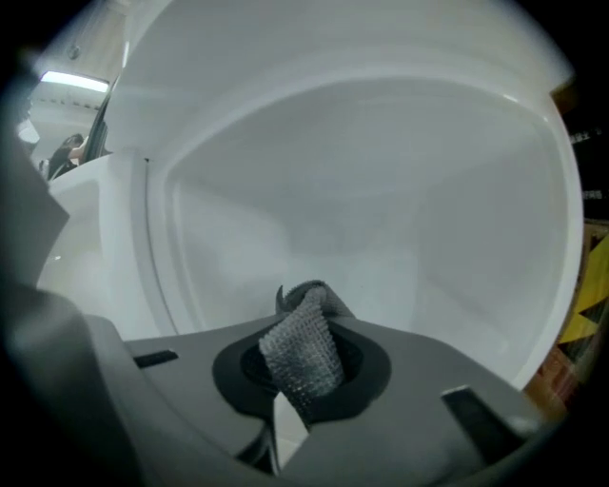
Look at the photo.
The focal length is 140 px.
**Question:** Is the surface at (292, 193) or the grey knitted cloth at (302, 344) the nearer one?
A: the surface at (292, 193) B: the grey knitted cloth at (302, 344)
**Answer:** B

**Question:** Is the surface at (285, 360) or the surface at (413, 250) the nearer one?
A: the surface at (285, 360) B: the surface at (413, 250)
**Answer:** A

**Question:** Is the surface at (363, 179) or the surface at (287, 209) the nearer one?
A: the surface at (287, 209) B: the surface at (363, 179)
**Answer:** B

